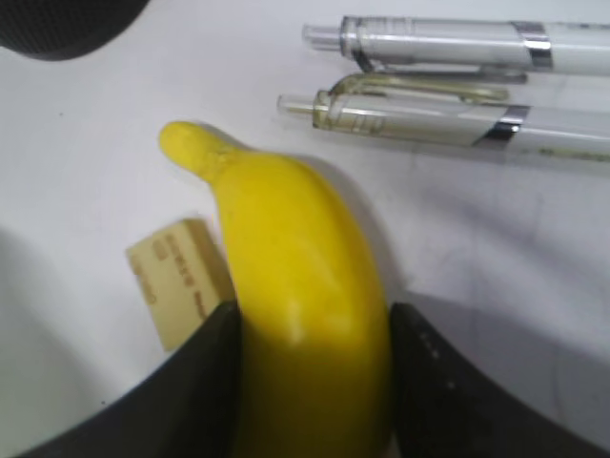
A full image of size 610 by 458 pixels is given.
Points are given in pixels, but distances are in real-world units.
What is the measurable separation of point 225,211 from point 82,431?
6.2 centimetres

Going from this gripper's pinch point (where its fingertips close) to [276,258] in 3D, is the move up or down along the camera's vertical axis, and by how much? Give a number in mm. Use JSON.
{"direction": "up", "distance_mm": 25}

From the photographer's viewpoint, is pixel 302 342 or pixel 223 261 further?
pixel 223 261

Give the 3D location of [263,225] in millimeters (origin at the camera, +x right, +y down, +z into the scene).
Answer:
(-10, 3, 108)

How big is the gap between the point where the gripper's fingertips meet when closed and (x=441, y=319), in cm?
3.4

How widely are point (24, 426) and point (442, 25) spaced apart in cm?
17.6

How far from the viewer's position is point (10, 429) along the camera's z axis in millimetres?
154

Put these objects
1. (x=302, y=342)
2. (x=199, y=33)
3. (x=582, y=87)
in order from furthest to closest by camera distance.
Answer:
1. (x=199, y=33)
2. (x=582, y=87)
3. (x=302, y=342)

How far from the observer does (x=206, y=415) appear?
0.270 ft

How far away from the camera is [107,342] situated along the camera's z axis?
5.76 inches

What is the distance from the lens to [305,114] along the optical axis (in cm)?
13.3

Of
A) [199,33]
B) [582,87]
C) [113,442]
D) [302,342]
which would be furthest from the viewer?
[199,33]

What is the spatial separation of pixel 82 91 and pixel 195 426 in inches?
4.70

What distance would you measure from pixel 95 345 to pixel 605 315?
14.2cm

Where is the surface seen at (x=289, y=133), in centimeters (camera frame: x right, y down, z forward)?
(-0.5, -2.3, 13.5)

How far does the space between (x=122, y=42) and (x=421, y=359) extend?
129mm

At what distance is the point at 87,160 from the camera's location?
151mm

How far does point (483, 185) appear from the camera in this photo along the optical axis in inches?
4.78

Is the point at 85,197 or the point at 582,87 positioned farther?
the point at 85,197

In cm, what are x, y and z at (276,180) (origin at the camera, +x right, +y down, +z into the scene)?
(-0.7, -0.8, 11.2)

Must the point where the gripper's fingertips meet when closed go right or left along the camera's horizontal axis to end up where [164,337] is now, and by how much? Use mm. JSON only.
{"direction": "left", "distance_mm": 42}

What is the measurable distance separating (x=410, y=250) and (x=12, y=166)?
13.2 cm

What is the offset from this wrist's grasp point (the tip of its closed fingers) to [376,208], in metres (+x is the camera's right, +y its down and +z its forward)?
(0.017, -0.036, 0.008)

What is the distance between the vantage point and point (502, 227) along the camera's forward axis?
0.120 metres

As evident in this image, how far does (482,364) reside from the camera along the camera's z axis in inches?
4.71

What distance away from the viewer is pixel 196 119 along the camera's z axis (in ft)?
0.466

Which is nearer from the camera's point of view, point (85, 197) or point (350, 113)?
point (350, 113)
